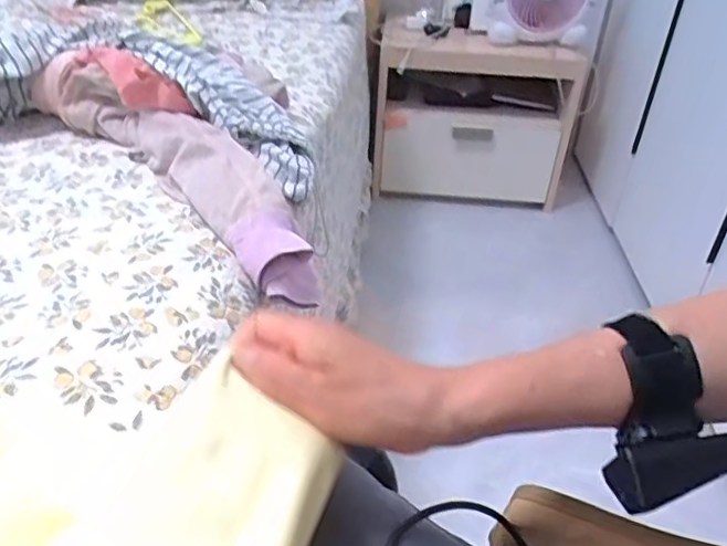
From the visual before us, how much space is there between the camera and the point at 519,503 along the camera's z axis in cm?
43.0

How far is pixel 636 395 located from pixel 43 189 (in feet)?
1.831

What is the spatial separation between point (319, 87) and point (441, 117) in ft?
1.933

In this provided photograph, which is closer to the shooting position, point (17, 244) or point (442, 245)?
point (17, 244)

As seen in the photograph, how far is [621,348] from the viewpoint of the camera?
1.092ft

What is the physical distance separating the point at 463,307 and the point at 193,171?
1.005 m

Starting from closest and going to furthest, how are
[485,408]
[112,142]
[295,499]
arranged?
[295,499]
[485,408]
[112,142]

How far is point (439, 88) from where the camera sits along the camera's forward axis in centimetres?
143.0

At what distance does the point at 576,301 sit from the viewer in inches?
57.32

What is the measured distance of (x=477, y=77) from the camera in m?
1.391

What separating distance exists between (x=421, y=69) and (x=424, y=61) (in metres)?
0.018

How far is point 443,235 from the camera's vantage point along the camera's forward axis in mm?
1511

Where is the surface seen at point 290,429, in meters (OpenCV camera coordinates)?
(-0.037, 0.079, 0.317)

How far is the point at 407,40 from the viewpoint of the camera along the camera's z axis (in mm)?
1374

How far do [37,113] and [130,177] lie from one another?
0.211 meters

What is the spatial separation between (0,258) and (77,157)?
7.90 inches

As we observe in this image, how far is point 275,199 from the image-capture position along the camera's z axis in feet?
1.808

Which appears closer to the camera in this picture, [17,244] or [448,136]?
[17,244]

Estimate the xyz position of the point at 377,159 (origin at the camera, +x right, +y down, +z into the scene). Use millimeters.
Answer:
(33, -267, 1479)

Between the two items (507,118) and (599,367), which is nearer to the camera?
(599,367)

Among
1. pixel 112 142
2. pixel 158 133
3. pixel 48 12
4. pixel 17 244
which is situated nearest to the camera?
pixel 17 244

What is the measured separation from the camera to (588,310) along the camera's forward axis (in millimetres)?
1468

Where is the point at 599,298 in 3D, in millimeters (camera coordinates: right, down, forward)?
(557, 61, 1484)
